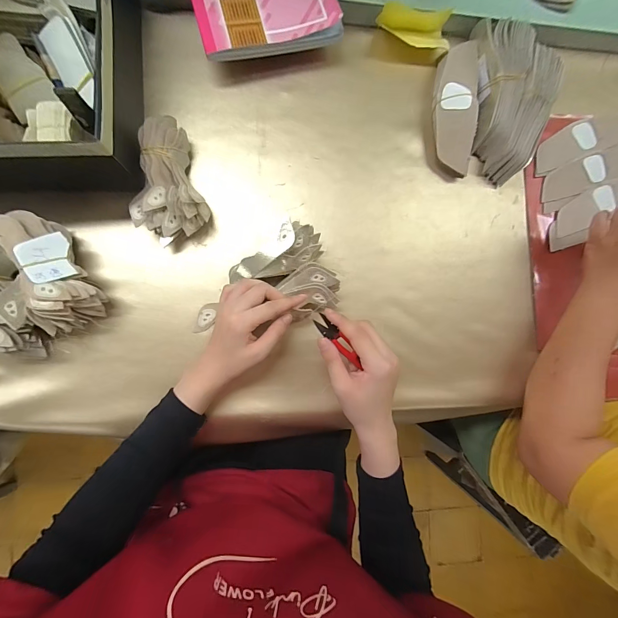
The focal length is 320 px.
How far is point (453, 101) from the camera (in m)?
0.413
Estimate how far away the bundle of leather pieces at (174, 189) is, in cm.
38.3
